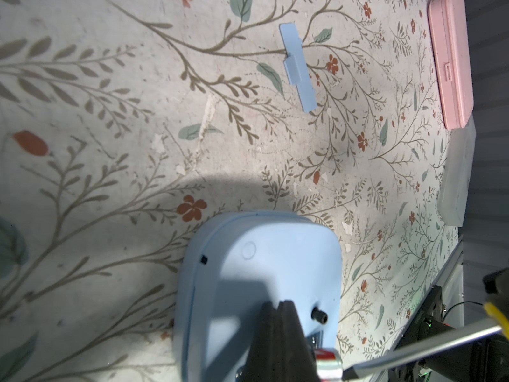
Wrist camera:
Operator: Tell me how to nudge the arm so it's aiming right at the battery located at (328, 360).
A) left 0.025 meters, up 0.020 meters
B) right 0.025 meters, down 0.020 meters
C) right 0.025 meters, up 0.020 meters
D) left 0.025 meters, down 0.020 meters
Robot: B) right 0.025 meters, down 0.020 meters
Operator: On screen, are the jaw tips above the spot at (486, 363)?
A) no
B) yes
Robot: B) yes
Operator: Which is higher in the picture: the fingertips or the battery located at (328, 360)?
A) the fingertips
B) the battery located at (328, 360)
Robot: A) the fingertips
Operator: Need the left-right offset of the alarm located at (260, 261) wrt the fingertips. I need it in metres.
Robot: left 0.006 meters
